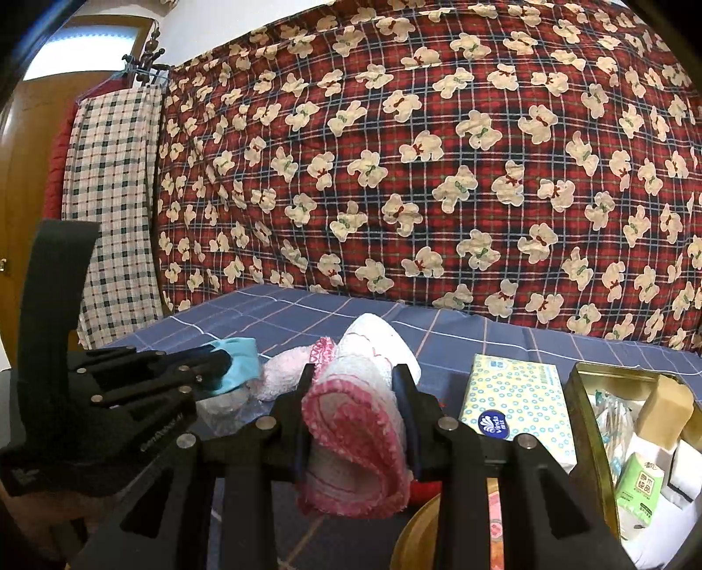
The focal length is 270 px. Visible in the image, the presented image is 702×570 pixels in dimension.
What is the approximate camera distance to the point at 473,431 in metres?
0.071

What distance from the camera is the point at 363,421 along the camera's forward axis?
7.3 cm

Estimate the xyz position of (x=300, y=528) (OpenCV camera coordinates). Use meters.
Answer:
(-0.035, 0.148, 0.127)

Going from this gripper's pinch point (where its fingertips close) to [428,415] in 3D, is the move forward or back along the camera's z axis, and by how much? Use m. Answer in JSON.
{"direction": "back", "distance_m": 0.047}

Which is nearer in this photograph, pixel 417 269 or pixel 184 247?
pixel 417 269

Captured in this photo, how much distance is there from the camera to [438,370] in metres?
0.311

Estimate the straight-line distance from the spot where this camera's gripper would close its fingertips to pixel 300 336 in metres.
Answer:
0.276

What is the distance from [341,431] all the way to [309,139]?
53.3 cm

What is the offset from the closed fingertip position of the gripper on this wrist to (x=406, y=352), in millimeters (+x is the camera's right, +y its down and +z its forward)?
(26, -10, 10)

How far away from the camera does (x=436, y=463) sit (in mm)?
64

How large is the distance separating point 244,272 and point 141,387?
0.647 meters

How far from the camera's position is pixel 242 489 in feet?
0.160

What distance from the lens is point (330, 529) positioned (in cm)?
12.7

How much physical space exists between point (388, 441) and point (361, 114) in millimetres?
507

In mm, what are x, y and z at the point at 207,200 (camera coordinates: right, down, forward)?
(-436, -303, 675)

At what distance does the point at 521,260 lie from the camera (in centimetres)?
39.2

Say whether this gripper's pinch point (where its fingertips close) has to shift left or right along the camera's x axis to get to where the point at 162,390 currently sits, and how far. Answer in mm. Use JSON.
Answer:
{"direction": "left", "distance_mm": 101}

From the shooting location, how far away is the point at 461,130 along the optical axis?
13.76 inches

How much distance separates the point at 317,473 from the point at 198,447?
0.130 feet

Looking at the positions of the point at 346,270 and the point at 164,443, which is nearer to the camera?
the point at 164,443

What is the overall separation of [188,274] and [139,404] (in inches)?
32.75

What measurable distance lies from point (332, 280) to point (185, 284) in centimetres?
56.9

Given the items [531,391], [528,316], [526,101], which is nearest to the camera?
[531,391]

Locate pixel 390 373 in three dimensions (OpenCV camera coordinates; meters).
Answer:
(0.016, 0.031, 0.114)

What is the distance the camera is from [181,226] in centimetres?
72.4

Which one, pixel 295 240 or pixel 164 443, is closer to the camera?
pixel 164 443

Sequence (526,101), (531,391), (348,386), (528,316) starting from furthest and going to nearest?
1. (528,316)
2. (526,101)
3. (531,391)
4. (348,386)
